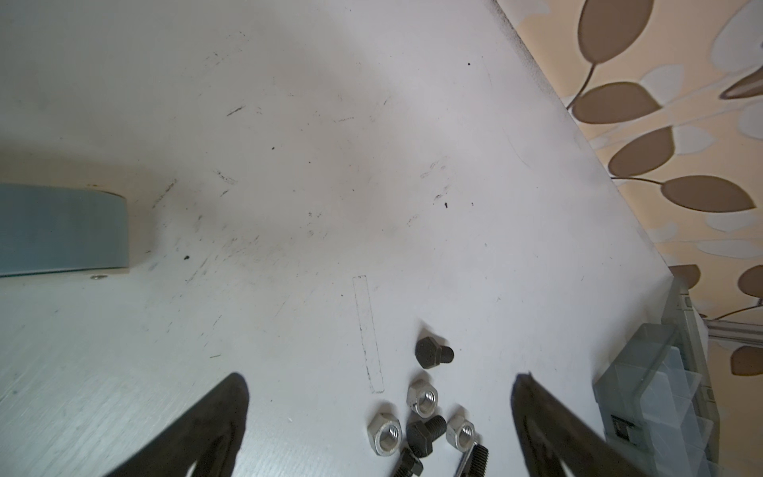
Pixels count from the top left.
1. The black screw seen at (481, 461) closer than 100 millimeters to the fingertips?
no
2. The black bolt seen at (433, 353) closer than 69 millimeters to the fingertips?
no
